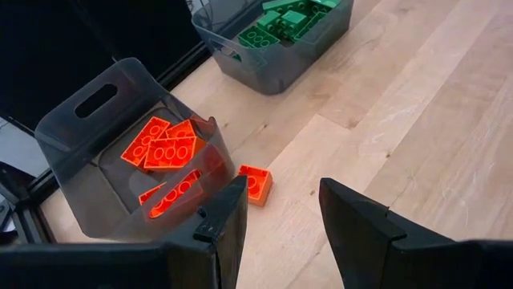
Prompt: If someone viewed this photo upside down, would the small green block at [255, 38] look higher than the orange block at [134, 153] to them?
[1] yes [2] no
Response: 2

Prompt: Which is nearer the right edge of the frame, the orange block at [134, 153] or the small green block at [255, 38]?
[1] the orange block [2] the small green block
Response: 2

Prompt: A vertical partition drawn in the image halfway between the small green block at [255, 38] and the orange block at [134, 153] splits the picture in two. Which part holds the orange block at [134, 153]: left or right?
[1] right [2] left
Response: 2

